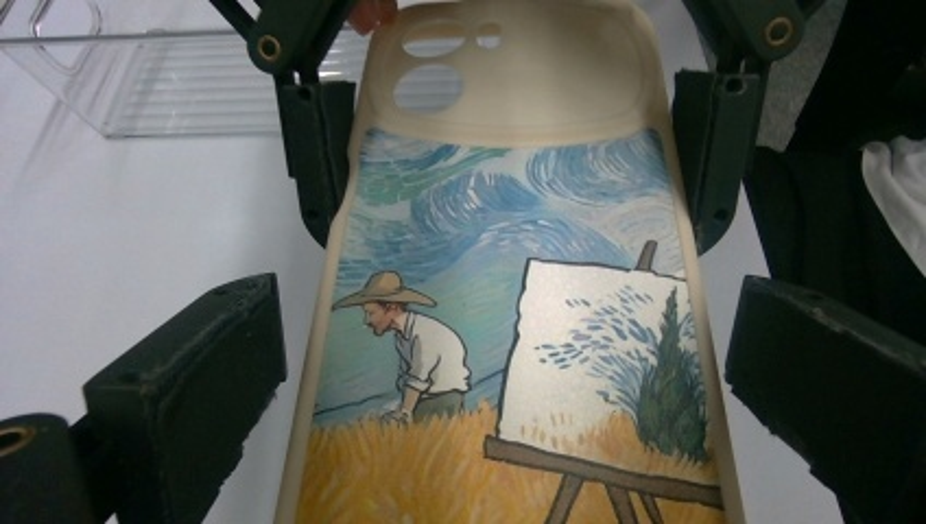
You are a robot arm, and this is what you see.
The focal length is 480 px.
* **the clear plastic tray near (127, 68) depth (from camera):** 32 cm
